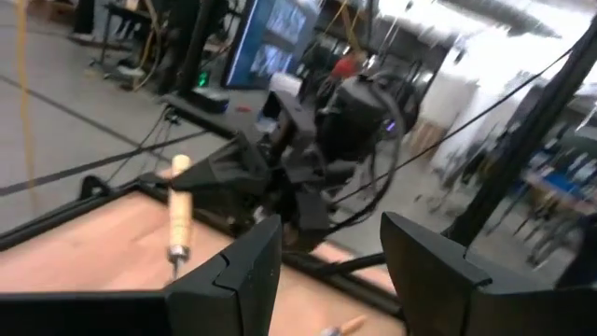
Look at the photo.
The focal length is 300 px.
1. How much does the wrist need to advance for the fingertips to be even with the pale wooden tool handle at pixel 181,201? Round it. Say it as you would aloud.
Thirteen centimetres
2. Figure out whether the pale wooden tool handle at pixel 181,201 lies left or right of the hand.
Left
